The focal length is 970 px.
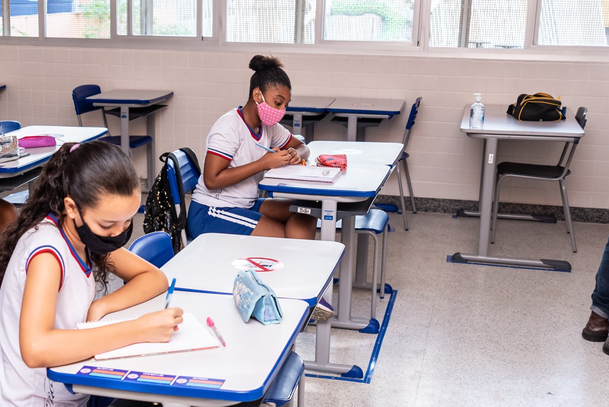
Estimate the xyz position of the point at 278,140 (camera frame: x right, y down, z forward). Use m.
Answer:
(-0.13, -0.30, 4.65)

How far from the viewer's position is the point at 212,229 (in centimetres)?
447

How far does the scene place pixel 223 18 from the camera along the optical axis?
7713 mm

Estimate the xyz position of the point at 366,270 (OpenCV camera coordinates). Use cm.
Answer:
(33, 37, 543)

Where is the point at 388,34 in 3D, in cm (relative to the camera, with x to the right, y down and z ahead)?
(61, -128, 754)

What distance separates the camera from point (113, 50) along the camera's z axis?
7.86 metres

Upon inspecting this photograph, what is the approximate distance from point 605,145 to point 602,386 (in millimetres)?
3461

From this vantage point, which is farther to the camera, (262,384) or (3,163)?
(3,163)

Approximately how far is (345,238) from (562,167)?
7.57ft

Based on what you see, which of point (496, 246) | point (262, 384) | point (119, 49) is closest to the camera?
point (262, 384)

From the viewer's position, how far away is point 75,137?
554 centimetres

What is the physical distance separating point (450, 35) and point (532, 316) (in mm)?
3009

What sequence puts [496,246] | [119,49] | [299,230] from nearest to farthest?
[299,230], [496,246], [119,49]

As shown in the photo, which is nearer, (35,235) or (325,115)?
(35,235)

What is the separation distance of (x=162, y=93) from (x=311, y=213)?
3.52m

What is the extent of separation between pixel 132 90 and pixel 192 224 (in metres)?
3.55

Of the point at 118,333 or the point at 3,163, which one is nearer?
the point at 118,333

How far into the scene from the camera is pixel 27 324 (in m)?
2.06

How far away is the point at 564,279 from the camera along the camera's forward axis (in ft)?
18.9

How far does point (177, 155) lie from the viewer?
4496 mm

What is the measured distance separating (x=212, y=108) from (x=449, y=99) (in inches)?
72.3

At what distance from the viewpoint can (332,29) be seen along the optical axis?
25.0 ft

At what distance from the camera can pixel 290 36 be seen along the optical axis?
7.68 meters
